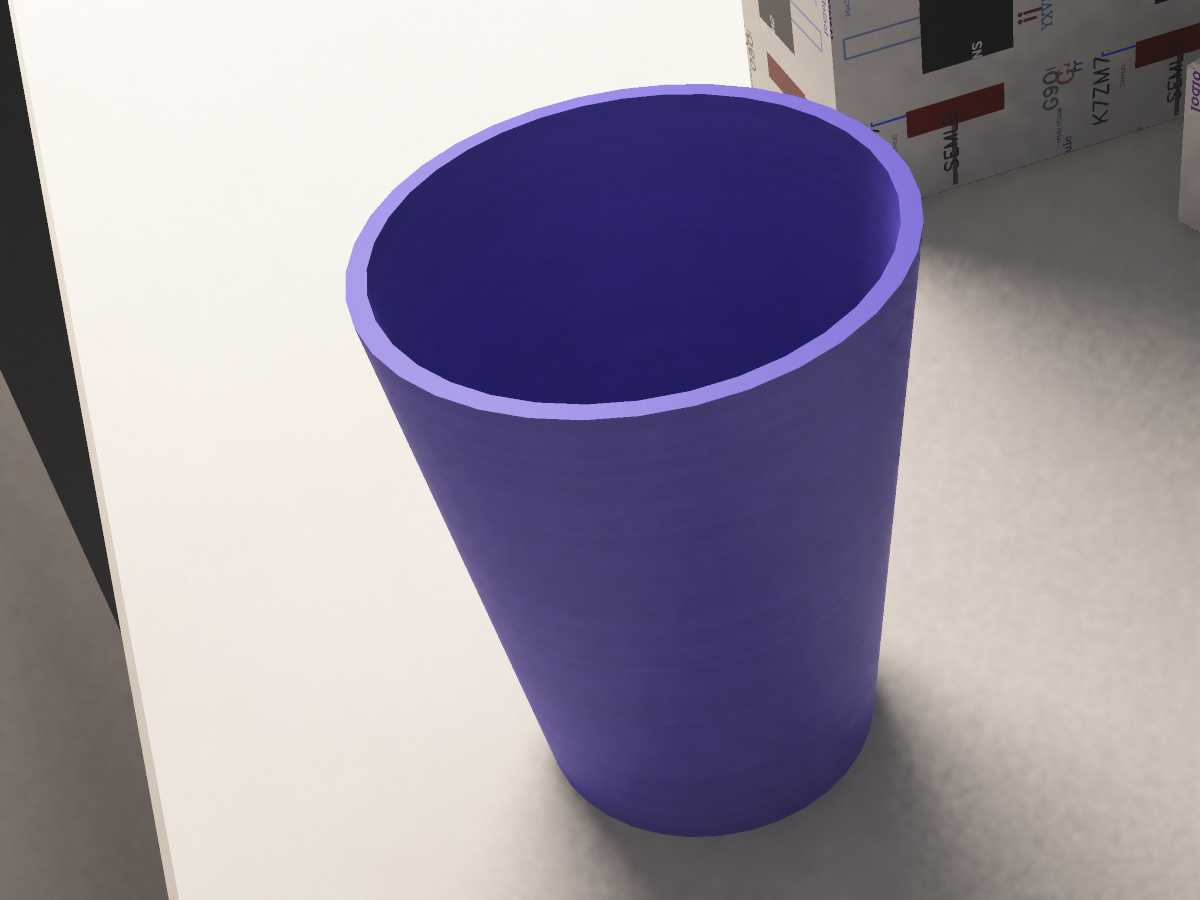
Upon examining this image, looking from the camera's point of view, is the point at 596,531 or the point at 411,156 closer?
the point at 596,531

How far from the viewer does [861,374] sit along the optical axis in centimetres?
23.8

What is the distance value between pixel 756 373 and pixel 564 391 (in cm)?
8.3

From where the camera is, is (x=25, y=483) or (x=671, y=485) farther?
(x=25, y=483)

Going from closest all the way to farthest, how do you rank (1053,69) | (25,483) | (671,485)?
(671,485), (1053,69), (25,483)

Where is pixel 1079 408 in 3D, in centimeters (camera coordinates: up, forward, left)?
(0.8, 36.1, -9.4)

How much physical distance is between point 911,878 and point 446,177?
128 millimetres

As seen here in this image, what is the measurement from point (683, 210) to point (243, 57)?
10.80 inches

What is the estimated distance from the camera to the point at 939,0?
1.289 feet

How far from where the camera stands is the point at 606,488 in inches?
9.23

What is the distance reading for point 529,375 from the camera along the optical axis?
30.0 cm

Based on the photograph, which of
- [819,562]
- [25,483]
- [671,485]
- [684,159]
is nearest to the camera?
[671,485]

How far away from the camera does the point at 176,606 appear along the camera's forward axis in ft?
1.171

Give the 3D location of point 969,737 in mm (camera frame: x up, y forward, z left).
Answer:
(-47, 303, -61)

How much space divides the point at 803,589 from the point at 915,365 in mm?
131

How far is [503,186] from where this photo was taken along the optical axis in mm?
284

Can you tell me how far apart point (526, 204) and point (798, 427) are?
74 millimetres

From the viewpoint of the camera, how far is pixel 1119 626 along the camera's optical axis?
0.317 meters

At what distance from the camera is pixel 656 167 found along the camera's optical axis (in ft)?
0.948

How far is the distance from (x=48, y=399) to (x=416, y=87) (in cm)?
136.3

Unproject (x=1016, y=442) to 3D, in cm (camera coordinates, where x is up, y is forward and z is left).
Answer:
(0.1, 35.6, -8.0)

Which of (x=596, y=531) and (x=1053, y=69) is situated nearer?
(x=596, y=531)

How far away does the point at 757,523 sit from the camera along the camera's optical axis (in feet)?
0.797
